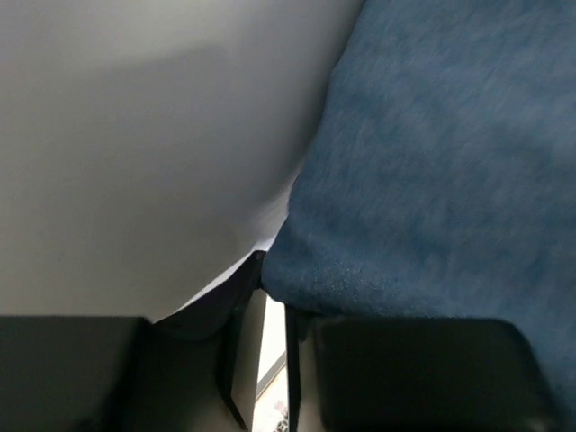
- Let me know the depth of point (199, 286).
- 13.2 cm
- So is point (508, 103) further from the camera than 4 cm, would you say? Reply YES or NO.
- YES
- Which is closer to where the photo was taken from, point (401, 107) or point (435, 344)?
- point (435, 344)
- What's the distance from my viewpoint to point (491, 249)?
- 7.9 cm
